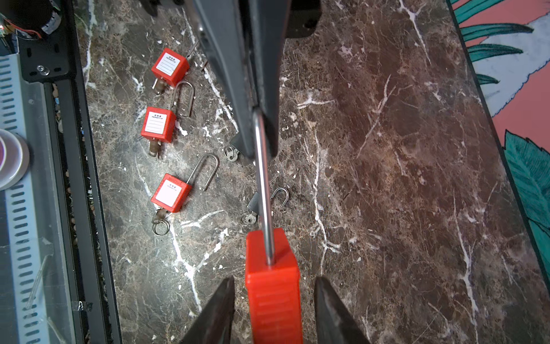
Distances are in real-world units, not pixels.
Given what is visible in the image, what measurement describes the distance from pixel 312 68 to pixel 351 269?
0.338 m

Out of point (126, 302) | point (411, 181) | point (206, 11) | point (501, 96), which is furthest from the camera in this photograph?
point (501, 96)

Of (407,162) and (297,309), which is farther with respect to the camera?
(407,162)

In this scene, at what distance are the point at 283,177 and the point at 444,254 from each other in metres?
0.309

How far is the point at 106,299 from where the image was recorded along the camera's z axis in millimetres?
293

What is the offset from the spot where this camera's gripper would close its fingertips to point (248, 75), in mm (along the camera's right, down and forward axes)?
(-8, -86, -21)

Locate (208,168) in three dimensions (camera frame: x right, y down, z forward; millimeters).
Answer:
(-107, -14, 323)

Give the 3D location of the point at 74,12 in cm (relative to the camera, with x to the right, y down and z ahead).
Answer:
(-34.1, -26.6, 33.4)

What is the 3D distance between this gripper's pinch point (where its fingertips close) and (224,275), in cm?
24.3

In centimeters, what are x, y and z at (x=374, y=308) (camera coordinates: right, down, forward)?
(16.8, 20.2, 31.9)

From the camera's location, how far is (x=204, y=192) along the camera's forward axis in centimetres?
31.8

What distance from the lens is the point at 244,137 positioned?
7.9 centimetres

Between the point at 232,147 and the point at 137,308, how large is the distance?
0.888ft

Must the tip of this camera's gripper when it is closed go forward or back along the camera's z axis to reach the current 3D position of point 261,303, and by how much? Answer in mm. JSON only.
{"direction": "back", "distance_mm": 22}

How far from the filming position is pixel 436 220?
0.345 meters

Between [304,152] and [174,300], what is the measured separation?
30.2cm

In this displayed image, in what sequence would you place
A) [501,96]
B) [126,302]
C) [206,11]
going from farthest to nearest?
[501,96] → [126,302] → [206,11]

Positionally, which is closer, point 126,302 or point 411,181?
point 126,302

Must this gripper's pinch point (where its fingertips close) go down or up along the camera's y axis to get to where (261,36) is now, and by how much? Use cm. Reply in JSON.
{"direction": "up", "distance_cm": 9.7}

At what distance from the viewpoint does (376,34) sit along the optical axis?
1.240ft

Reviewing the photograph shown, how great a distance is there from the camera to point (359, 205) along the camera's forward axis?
0.336 meters

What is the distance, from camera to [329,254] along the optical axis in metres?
0.323

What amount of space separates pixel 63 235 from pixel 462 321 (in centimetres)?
65.6

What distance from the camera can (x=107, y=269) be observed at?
0.294 meters

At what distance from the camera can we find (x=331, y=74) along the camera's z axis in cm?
36.1

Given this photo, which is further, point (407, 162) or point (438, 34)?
point (438, 34)
